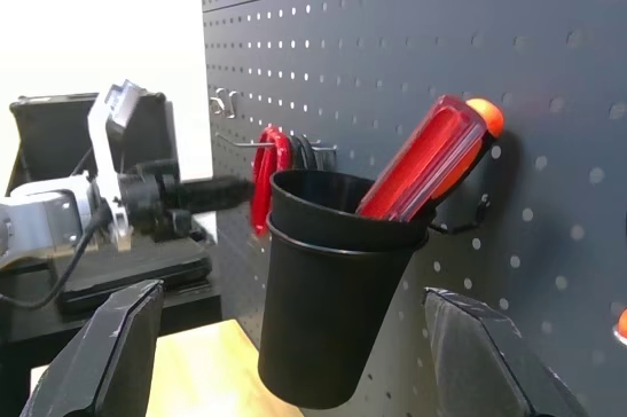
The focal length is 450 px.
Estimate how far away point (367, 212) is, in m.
0.204
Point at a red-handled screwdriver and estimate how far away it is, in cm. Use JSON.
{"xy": [425, 147], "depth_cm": 17.9}
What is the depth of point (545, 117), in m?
0.196
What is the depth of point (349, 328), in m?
0.228
